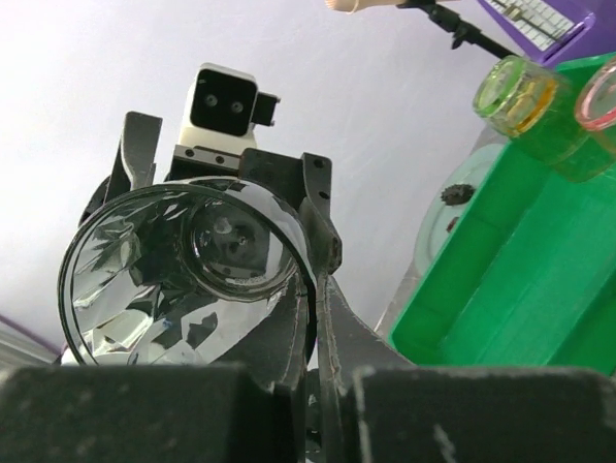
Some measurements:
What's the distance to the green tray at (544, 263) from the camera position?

I'd say 43.8 cm.

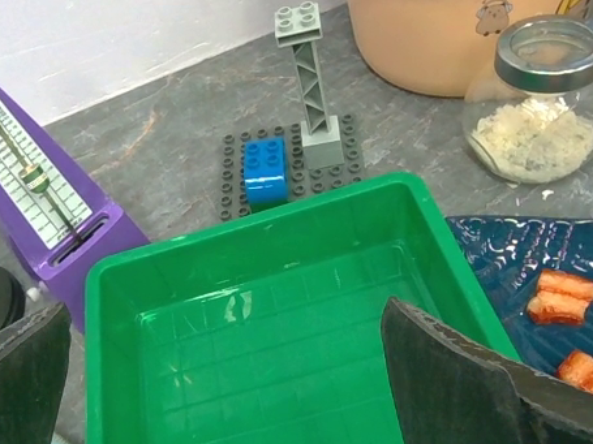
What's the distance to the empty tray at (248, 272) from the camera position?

I'd say 42.7 cm.

